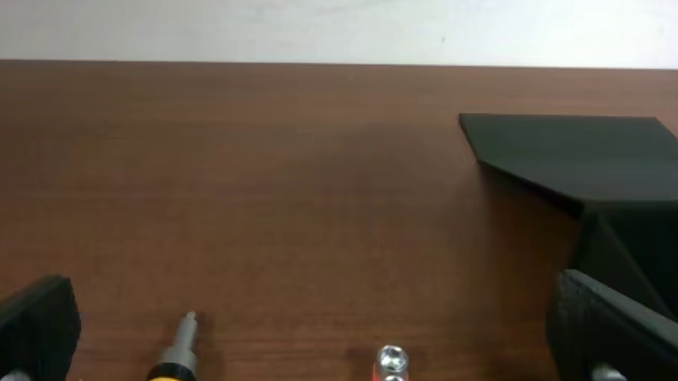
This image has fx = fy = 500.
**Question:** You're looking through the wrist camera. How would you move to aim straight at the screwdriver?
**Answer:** Left 6.7 centimetres, then down 14.3 centimetres

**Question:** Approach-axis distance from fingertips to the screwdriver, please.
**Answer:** 9.6 centimetres

